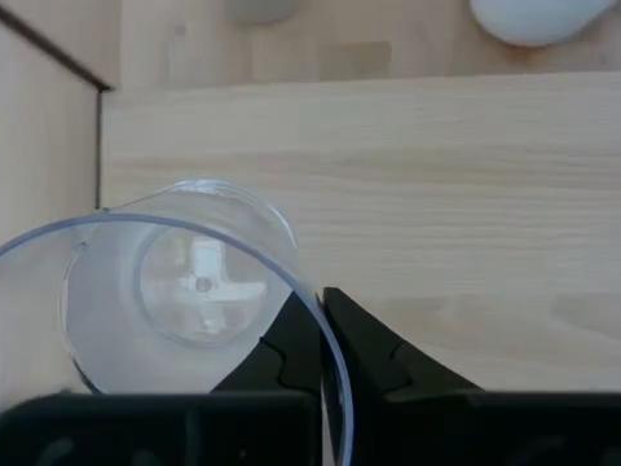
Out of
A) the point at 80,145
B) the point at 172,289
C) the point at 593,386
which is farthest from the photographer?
the point at 80,145

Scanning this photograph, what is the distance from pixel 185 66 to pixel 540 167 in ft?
0.762

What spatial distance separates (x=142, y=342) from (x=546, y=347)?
206 mm

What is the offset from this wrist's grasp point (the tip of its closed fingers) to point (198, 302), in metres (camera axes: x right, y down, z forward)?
(-0.039, 0.003, 0.024)

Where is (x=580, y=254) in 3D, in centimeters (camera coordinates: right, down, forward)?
(14.4, 1.2, 23.4)

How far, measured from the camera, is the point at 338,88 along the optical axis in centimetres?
23.9

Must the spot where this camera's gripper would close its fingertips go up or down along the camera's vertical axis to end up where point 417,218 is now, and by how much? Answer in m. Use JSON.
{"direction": "up", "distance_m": 0.028}

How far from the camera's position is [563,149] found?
0.238m

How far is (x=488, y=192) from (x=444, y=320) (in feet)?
0.242

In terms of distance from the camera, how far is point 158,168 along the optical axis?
23.4cm

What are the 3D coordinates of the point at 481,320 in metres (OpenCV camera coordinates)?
(0.091, 0.047, 0.231)

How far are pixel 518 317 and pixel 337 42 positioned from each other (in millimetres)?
207

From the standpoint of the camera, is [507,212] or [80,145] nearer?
[507,212]

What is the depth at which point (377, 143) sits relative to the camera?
237mm

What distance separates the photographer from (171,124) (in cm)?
23.6

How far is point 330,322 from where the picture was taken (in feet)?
0.279

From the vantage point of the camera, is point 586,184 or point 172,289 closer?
point 172,289

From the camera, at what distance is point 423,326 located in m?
0.230

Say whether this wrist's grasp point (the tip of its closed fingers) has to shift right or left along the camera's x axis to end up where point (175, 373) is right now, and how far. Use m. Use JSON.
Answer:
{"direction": "left", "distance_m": 0.048}

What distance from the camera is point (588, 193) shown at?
23.6 centimetres

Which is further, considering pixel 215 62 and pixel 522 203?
pixel 215 62

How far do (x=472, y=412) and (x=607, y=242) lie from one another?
245mm

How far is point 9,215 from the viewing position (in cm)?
27.8

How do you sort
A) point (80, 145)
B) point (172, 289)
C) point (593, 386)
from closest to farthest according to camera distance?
point (172, 289) → point (593, 386) → point (80, 145)

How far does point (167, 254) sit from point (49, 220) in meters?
0.203

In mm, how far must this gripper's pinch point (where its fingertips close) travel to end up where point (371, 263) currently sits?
126

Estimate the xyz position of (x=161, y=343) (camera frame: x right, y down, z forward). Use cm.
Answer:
(-5.0, 3.7, 13.6)
